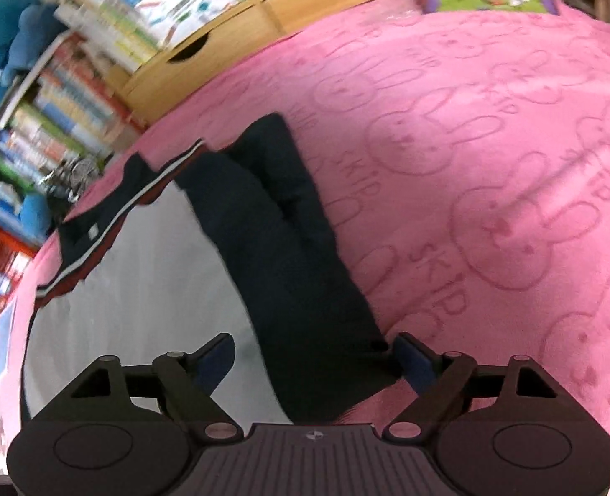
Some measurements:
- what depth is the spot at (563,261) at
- 13.3 centimetres
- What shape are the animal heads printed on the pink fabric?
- They are rounded rabbit heads with two long ears.
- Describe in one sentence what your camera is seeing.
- A folded grey and black garment lies on a pink cover patterned with rabbits, with books and a wooden drawer or box in the background and my two gripper fingers in front.
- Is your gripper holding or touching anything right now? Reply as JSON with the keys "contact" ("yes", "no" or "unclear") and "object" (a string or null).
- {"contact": "unclear", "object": "dark edge of a folded garment"}
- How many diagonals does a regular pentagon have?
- A regular pentagon has five diagonals.
